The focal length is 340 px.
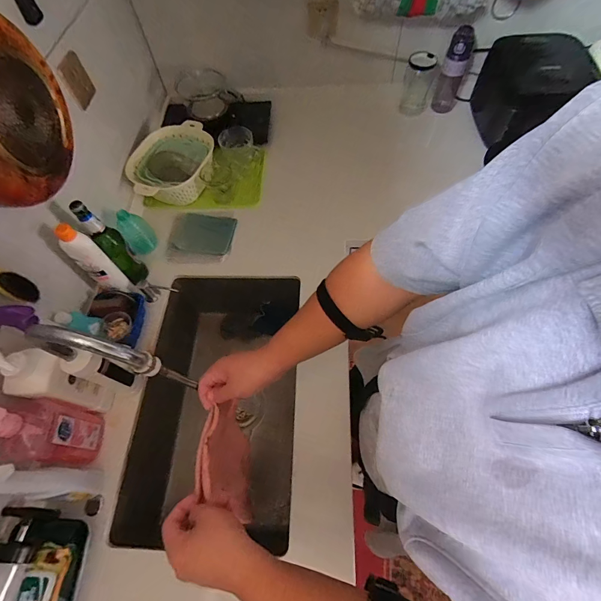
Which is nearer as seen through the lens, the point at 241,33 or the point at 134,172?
the point at 134,172

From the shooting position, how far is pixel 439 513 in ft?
0.924

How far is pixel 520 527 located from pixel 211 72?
1319mm

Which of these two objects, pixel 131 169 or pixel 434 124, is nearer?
pixel 131 169

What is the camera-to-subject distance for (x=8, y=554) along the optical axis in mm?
545

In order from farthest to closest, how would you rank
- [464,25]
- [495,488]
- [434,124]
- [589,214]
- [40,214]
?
[434,124] → [464,25] → [40,214] → [495,488] → [589,214]

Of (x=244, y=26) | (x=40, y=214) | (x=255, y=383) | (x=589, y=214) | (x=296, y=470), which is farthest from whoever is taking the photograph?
(x=244, y=26)

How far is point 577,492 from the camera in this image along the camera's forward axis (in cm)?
20.8

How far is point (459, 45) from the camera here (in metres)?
1.037

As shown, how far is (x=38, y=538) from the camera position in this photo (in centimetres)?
58.0

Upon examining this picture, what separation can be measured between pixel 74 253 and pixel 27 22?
43.0 cm

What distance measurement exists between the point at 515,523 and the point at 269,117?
141.2cm

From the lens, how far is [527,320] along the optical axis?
23.0 cm

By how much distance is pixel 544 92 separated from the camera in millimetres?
936

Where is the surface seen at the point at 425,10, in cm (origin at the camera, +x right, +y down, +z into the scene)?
(36.7, -85.0, 98.3)

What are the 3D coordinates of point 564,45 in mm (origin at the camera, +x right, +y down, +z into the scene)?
(792, -765, 1007)

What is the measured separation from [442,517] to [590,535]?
4.22 inches

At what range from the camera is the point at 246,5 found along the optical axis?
1051 millimetres

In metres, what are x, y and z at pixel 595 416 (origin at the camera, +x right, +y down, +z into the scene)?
(0.159, 0.063, 0.181)

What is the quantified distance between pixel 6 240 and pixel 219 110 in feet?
2.551

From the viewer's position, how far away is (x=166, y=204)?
40.23 inches

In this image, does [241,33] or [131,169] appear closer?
[131,169]

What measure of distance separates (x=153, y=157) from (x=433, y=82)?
929 millimetres
